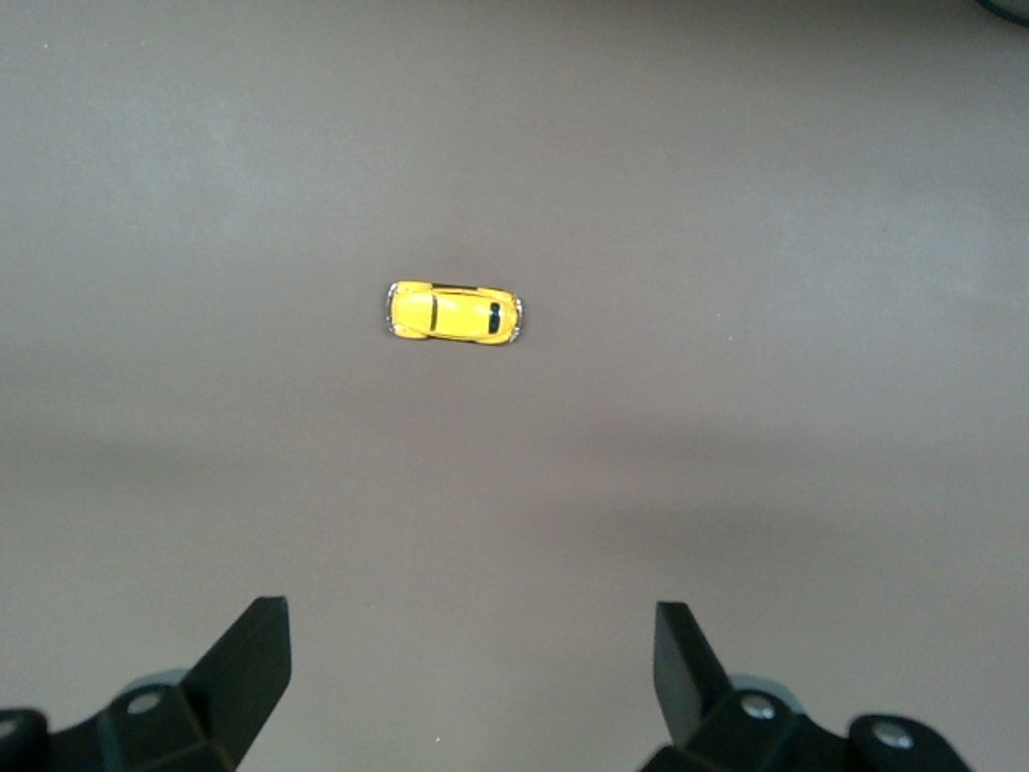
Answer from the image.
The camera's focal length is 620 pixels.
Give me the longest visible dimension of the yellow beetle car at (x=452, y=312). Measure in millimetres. 111 mm end to end.
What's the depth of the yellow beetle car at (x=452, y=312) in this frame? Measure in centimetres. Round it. Its depth is about 51 cm.
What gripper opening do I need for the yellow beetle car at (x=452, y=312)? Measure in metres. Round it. My estimate is 0.04 m.
